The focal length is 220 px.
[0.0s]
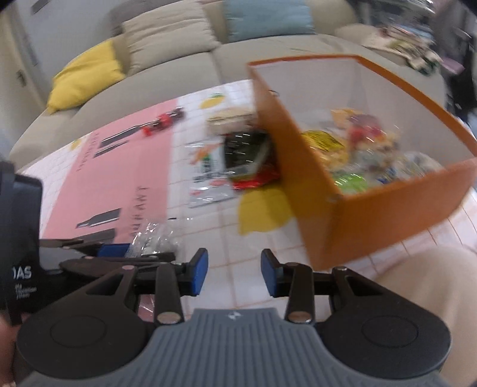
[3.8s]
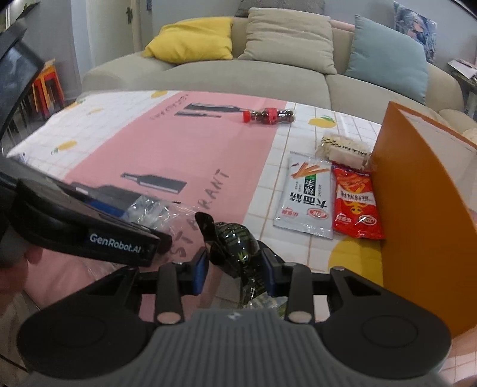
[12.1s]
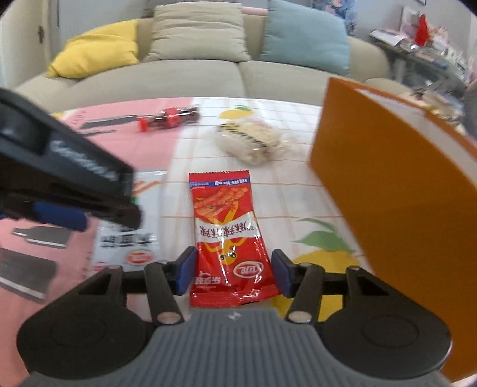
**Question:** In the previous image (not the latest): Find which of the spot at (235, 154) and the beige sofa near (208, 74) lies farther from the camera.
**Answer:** the beige sofa near (208, 74)

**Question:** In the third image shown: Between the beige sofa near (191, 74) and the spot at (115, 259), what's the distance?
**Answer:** 59.7 centimetres

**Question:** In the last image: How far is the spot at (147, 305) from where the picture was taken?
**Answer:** 13.1 centimetres

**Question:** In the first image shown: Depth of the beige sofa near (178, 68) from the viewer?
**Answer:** 71.1 centimetres

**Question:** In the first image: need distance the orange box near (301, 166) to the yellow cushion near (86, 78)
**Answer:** 114.4 centimetres

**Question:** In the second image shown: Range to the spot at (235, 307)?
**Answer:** 16.2 centimetres

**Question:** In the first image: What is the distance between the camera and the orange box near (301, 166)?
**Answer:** 17.4 centimetres

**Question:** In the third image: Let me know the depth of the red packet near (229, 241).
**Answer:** 14.2 centimetres

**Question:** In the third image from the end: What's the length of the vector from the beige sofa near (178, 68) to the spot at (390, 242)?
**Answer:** 83.9 centimetres

